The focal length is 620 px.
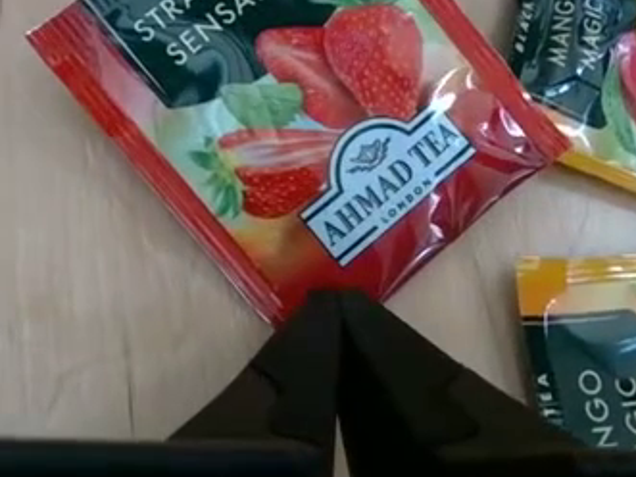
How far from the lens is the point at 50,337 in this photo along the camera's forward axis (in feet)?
0.31

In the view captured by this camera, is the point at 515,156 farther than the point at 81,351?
Yes

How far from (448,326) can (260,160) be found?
0.04 m

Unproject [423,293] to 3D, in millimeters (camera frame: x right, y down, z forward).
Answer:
(18, 10, 112)

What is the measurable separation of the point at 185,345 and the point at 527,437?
0.06 m

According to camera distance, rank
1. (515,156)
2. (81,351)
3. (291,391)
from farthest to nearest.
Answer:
(515,156)
(81,351)
(291,391)

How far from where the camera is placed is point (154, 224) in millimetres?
103

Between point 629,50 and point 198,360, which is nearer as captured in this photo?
point 198,360

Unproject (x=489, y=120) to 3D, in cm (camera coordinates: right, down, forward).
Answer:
(3.1, -2.2, 11.5)

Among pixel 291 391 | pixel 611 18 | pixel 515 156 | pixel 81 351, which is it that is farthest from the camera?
pixel 611 18

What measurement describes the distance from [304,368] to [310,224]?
0.119ft

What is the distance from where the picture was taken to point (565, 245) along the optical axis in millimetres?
122

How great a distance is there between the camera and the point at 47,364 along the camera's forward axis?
93 millimetres

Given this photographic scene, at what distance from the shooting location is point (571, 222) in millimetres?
123

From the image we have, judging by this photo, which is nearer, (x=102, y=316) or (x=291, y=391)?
(x=291, y=391)

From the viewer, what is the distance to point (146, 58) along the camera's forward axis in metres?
0.10

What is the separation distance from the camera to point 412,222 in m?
0.11

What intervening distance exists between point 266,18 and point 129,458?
0.294 feet

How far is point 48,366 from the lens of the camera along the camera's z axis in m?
0.09

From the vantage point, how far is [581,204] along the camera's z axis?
0.12 m

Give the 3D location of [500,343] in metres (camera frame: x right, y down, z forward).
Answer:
(0.032, 0.018, 0.113)

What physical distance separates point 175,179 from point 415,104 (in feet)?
0.15

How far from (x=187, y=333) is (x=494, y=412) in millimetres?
51
